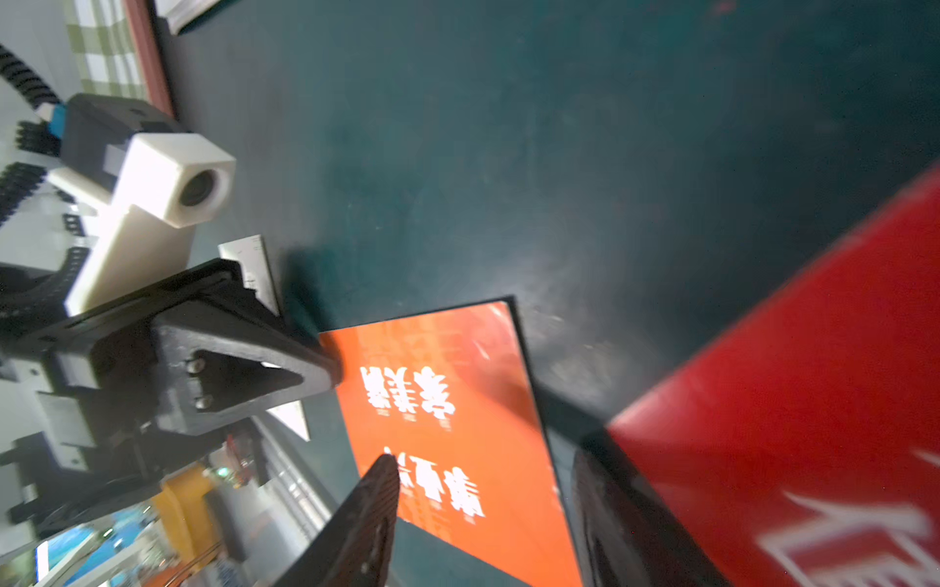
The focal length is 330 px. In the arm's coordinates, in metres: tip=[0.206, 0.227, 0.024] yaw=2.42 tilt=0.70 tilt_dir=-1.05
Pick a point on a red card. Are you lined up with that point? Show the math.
Red card: pixel (813, 406)
Going straight down, the gripper lands at: (516, 436)
Error right in the picture ≈ 0.065 m
Error up in the picture ≈ 0.037 m
Picture right, in the arm's axes = (cos(yaw), sin(yaw)) = (cos(2.42), sin(2.42)) = (-0.751, 0.661)
Picture up, in the arm's axes = (-sin(yaw), cos(yaw)) = (-0.661, -0.751)
Move = error right · picture right + error up · picture up = 0.065 · (-0.751, 0.661) + 0.037 · (-0.661, -0.751) = (-0.073, 0.015) m
Goal = tip + move = (0.206, 0.227) + (-0.073, 0.015) = (0.133, 0.242) m
Length of the move = √((-0.073)² + 0.015²) = 0.075 m
Lined up (within 0.02 m)? 0.075 ≥ 0.02, so no
